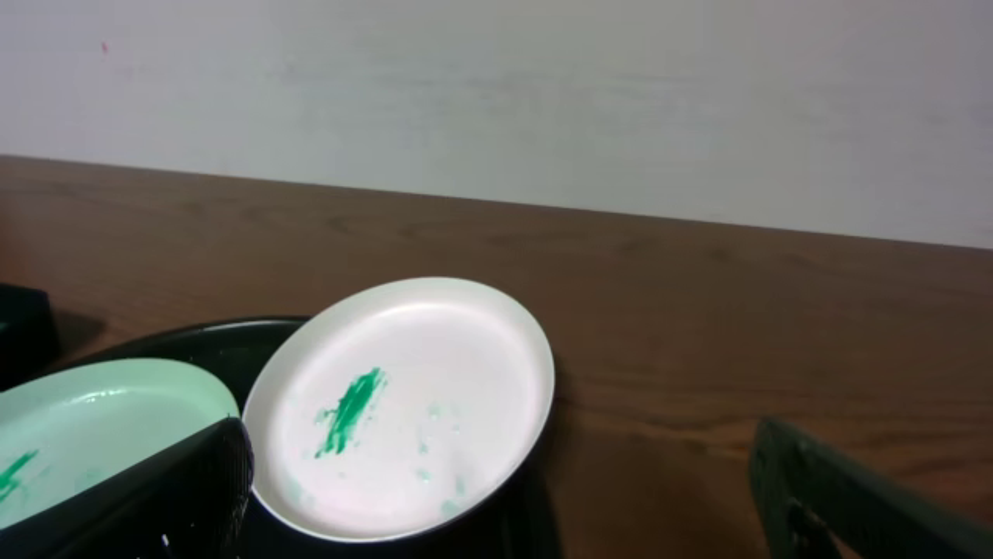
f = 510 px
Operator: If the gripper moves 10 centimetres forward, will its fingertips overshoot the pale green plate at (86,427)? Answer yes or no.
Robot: No.
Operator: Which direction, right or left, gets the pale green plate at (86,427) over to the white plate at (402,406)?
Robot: right
